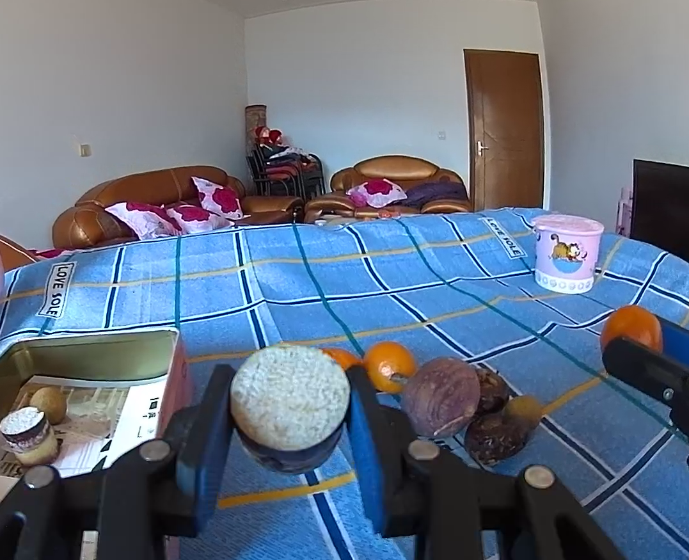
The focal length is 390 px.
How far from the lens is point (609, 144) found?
104.96 inches

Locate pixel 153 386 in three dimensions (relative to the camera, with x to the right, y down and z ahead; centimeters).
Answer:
(-14.0, 8.1, 26.0)

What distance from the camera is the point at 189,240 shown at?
47.7 cm

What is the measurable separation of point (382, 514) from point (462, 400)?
0.15m

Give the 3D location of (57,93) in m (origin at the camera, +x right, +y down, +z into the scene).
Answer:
(-1.890, -1.284, 1.891)

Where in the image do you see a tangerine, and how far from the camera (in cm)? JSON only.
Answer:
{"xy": [388, 366], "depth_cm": 26.3}

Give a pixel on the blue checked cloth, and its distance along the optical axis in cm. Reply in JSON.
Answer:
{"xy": [428, 288], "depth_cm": 45.4}

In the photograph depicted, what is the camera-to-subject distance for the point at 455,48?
372.0 centimetres

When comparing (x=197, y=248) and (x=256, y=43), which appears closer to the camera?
(x=197, y=248)

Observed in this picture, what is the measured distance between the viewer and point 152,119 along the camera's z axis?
286.6 centimetres

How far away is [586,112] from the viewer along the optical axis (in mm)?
2957

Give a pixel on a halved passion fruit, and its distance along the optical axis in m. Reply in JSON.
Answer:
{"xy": [289, 400], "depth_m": 0.103}

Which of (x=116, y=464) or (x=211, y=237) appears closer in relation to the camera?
(x=116, y=464)

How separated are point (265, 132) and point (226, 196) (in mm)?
1309

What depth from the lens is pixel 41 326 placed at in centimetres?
32.6

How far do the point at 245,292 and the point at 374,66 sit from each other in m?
4.32

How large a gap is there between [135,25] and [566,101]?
13.702 feet

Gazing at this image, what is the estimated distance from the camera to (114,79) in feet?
7.80

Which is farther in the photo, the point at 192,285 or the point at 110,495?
the point at 192,285

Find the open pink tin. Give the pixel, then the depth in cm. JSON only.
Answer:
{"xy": [147, 352], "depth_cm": 26.2}

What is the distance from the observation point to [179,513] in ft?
0.20
